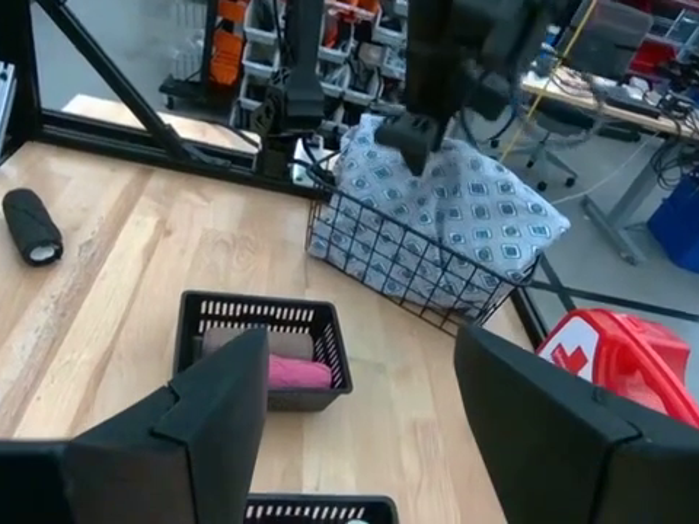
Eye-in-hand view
Could you work out the distance between pixel (526, 325) and pixel (404, 130)?
(A) 19.0 centimetres
(B) 34.1 centimetres
(C) 110.2 centimetres
(D) 61.3 centimetres
Answer:
B
Estimate the camera's range to pixel (478, 50).
(A) 43.5 centimetres
(B) 66.7 centimetres
Answer:
A
Distance between pixel (393, 38) and pixel (82, 415) please
(A) 220.7 centimetres
(B) 102.2 centimetres
Answer:
A
What is the depth value of pixel (82, 415)?
(A) 18.6 centimetres
(B) 37.9 centimetres
(C) 9.1 centimetres
(D) 4.5 centimetres
Answer:
B
Need the farther of pixel (404, 130) and pixel (526, 325) from the camera.
(A) pixel (526, 325)
(B) pixel (404, 130)
Answer:
A
